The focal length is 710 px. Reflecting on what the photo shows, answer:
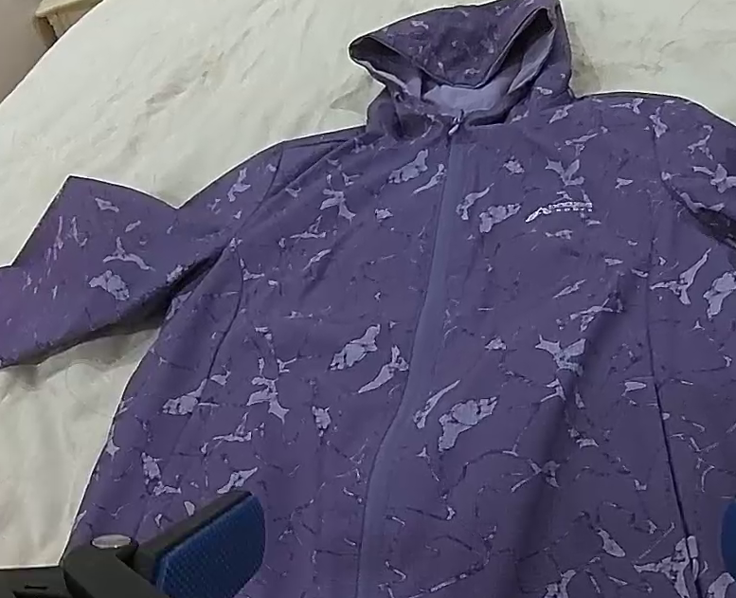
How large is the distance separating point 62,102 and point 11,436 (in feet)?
2.01

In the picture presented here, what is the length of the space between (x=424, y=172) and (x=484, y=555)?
1.123ft

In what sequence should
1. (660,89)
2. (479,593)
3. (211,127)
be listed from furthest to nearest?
1. (211,127)
2. (660,89)
3. (479,593)

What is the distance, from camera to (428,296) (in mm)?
474

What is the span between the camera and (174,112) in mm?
812

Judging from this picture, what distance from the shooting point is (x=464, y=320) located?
0.44m

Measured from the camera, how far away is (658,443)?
1.073 ft

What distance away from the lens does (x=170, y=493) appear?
1.335 feet

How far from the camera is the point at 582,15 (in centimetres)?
72.2

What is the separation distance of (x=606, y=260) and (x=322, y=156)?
0.28m

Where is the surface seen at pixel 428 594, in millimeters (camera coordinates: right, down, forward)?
(25, 139, 311)

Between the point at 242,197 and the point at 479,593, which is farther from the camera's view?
the point at 242,197

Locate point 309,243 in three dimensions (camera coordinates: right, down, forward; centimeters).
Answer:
(-4.7, -4.4, 55.2)

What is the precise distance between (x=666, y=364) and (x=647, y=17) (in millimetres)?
494

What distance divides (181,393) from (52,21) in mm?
1688

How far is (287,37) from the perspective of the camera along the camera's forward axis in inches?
34.86

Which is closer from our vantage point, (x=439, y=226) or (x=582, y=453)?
(x=582, y=453)

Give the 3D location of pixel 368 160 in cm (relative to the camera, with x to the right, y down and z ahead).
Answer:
(-0.1, -11.8, 59.9)

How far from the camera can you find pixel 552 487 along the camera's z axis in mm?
332

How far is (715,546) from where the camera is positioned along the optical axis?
0.28m

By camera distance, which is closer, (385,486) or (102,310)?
(385,486)

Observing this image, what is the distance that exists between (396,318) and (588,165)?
0.627 feet

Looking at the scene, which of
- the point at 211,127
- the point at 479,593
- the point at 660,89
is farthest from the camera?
the point at 211,127
